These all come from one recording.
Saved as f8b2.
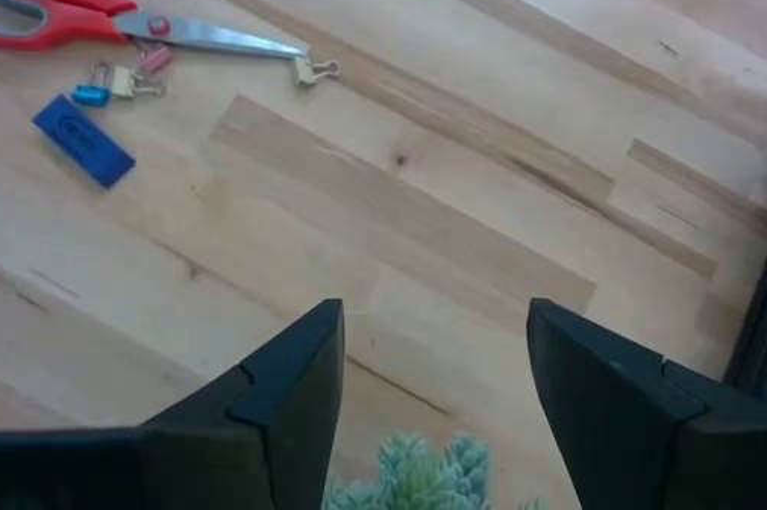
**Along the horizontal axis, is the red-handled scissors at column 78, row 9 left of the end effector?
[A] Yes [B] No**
A

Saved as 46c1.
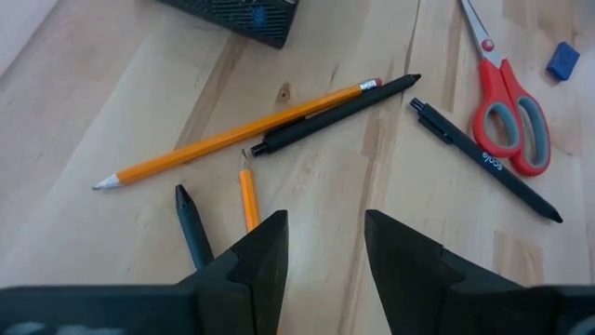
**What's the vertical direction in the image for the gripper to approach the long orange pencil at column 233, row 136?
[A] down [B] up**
B

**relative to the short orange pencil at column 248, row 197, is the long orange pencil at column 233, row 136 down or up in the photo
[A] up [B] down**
A

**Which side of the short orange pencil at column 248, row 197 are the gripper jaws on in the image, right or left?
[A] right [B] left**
A

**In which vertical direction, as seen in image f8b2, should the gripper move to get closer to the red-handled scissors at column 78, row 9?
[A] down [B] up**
B

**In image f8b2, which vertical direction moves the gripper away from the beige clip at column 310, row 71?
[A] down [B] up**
A

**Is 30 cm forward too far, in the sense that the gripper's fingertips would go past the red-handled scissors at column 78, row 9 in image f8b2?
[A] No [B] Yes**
B

